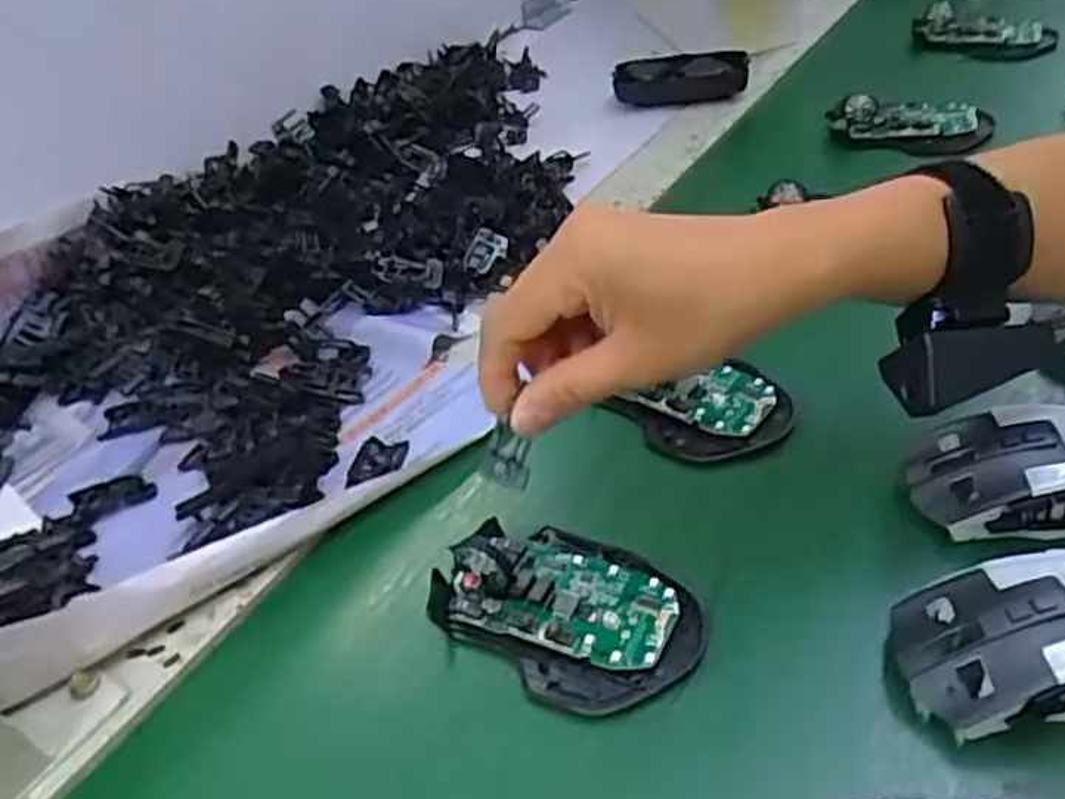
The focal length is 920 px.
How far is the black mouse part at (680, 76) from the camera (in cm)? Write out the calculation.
Edges: (611, 84), (749, 75)
Real span ≈ 11.5 cm
Span in pixels = √((749 - 611)² + (84 - 75)²) = 138 px
Depth = focal length × real span / span in pixels = 920 × 11.5 / 138 = 76.7 cm
